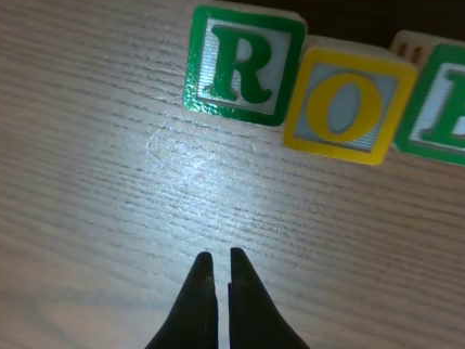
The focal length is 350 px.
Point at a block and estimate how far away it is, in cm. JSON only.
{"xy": [247, 38], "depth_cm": 9.2}
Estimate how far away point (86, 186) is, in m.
0.160
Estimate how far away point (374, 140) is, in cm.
9.7
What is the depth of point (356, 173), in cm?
13.6
